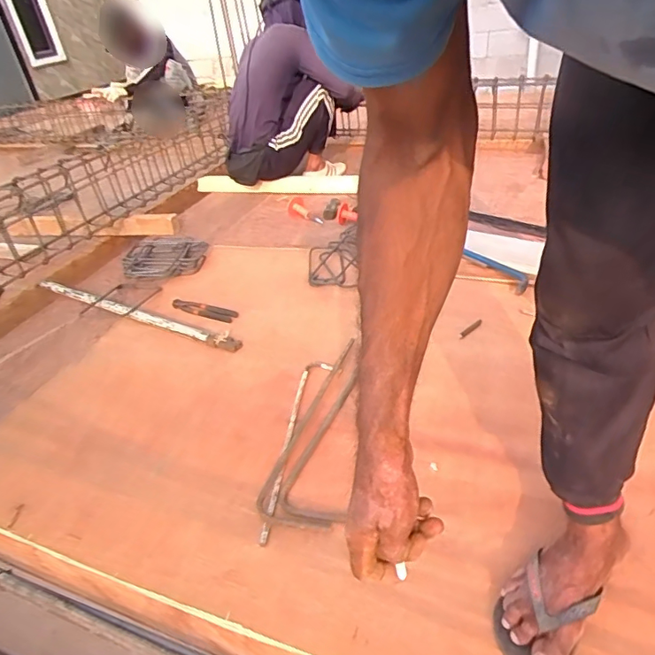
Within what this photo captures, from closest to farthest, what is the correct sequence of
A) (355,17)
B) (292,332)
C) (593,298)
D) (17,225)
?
1. (355,17)
2. (593,298)
3. (292,332)
4. (17,225)

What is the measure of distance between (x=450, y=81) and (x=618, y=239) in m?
0.258

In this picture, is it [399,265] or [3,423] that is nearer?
[399,265]

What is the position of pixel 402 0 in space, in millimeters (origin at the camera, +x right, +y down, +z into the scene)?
(37, -163, 246)

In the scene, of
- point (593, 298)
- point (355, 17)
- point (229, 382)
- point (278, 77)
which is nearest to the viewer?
point (355, 17)

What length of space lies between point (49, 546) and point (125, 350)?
0.568m

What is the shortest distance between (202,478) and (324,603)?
33.1cm

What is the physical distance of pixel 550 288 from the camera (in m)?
0.506

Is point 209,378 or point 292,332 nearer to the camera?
point 209,378

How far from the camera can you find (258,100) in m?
2.158

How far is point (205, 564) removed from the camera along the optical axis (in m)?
0.767

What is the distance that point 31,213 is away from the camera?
1.809 meters

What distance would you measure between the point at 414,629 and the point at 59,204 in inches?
77.94

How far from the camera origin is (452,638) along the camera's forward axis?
65.2 centimetres

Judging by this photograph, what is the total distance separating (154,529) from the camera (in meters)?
0.839

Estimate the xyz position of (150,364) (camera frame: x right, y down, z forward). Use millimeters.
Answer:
(-438, 91, 1224)

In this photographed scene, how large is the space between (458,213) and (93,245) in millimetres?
1868

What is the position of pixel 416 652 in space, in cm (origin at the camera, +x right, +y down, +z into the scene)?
(11.5, 42.2, 64.3)

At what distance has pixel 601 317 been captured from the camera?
488 mm

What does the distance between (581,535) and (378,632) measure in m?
0.299

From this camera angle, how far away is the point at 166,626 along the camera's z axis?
2.702 feet

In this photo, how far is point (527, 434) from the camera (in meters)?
0.932

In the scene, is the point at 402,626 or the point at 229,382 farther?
the point at 229,382
